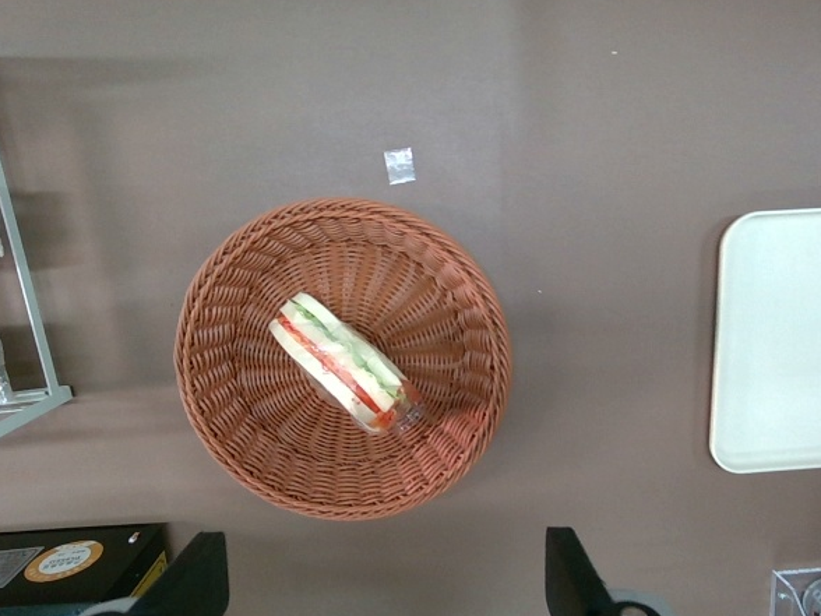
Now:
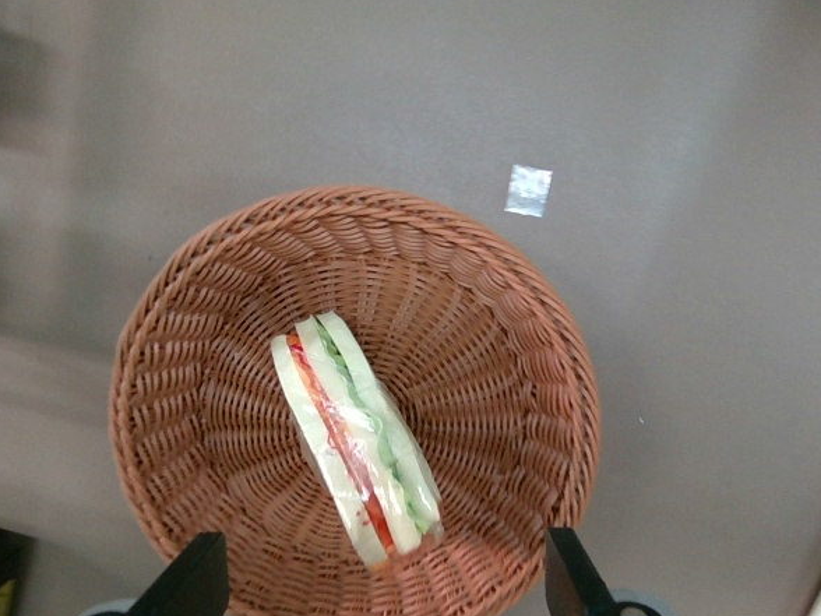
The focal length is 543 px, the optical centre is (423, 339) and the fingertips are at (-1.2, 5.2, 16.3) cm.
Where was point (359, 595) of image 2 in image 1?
[392, 477]
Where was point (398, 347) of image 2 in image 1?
[353, 300]
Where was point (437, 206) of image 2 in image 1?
[338, 198]
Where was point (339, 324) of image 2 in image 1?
[307, 298]
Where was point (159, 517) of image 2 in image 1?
[241, 466]
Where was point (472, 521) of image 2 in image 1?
[450, 401]
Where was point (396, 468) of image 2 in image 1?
[367, 366]
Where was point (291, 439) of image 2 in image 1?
[307, 388]
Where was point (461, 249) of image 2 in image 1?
[363, 220]
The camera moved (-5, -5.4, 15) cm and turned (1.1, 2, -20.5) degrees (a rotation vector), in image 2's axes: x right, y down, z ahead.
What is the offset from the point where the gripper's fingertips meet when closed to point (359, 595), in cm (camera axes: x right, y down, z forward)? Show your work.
Match in image 1: (392, 477)
Lens distortion: small
Corrected for the turn = (392, 477) rotated by (-1.1, -2, 20.5) degrees = (324, 465)
Shift in y = 465 - 595 = -130 px
Pixels from centre = 465 - 339 = 126 px
Depth = (focal length × move down - pixels from centre × move ahead) / shift = (543 × (-5.4) - 126 × 15) / (-130) = (-2932.2 - 1890) / (-130) = -4822.2 / (-130) = 37.1 cm
Right of the camera = (x - centre x) × depth / focal length = (359 - 423) × 37.1 / 543 = -4.4 cm
Down from the camera = (y - centre y) × depth / focal length = (595 - 339) × 37.1 / 543 = 17.5 cm
From the fingertips = (right, down, depth) - fingertips = (-4.4, 17.5, 37.1) - (-1.2, 5.2, 16.3) = (-3.2, 12.3, 20.8) cm
Between the fingers? no
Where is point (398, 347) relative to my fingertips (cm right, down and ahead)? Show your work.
Match in image 1: (353, 300)
Lens distortion: small
Corrected for the turn = (353, 300) rotated by (-1.1, -2, 20.5) degrees = (351, 285)
Shift in y = 285 - 347 = -62 px
Pixels from centre = 285 - 339 = -54 px
Depth = (focal length × move down - pixels from centre × move ahead) / shift = (543 × (-5.4) - (-54) × 15) / (-62) = (-2932.2 - (-810)) / (-62) = -2122.2 / (-62) = 34.2 cm
Right of the camera = (x - centre x) × depth / focal length = (398 - 423) × 34.2 / 543 = -1.6 cm
Down from the camera = (y - centre y) × depth / focal length = (347 - 339) × 34.2 / 543 = 0.5 cm
From the fingertips = (right, down, depth) - fingertips = (-1.6, 0.5, 34.2) - (-1.2, 5.2, 16.3) = (-0.4, -4.7, 17.9) cm
Between the fingers? no
